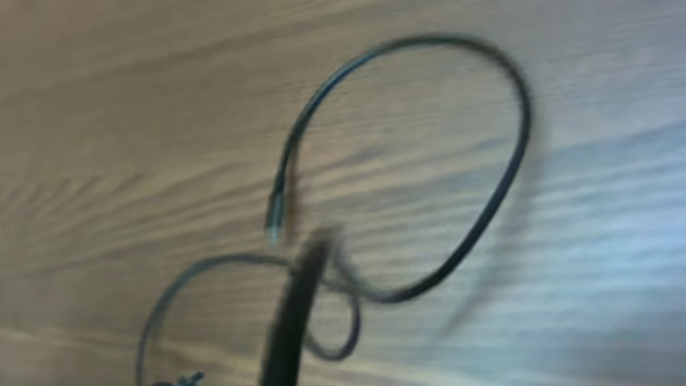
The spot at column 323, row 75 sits 373 millimeters from the camera.
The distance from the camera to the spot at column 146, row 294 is 399 millimeters.
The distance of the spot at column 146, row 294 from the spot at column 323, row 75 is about 194 millimeters.
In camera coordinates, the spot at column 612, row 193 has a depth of 296 millimeters.
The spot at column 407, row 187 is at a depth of 337 millimeters.
